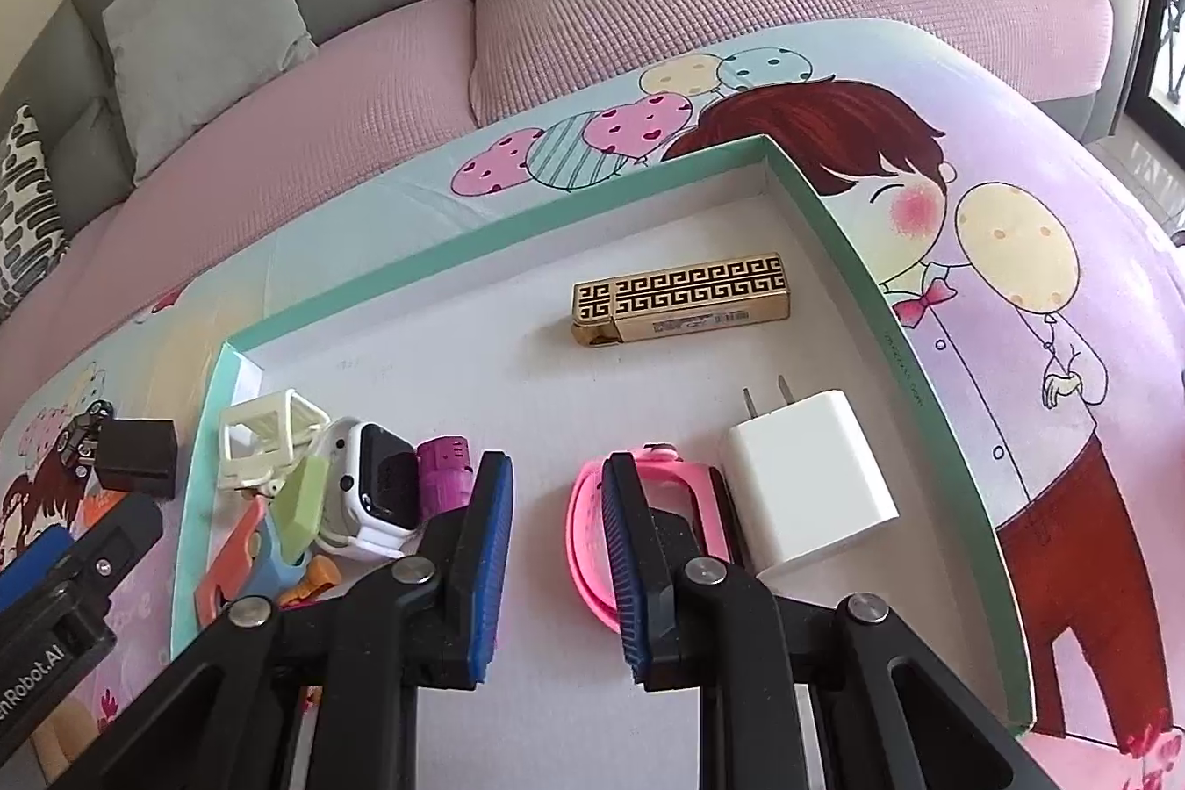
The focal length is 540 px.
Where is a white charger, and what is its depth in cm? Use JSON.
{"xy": [804, 477], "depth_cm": 12.8}
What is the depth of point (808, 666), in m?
0.062
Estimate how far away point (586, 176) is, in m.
0.268
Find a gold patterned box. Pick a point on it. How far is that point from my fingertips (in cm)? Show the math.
Where the fingertips would meet: pixel (553, 475), depth ≈ 12.9 cm
Gold patterned box: pixel (741, 290), depth ≈ 18.1 cm
Ahead = object depth - fingertip depth = 18.1 - 12.9 = 5.2 cm
Right of the fingertips ≈ 6.6 cm
Down from the fingertips ≈ -4.9 cm
Total distance = √(ahead² + right² + down²) = √(5.2² + 6.6² + (-4.9)²) = 9.7 cm
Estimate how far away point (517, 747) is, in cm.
13.1
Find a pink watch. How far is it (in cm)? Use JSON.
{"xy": [658, 461], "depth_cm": 15.7}
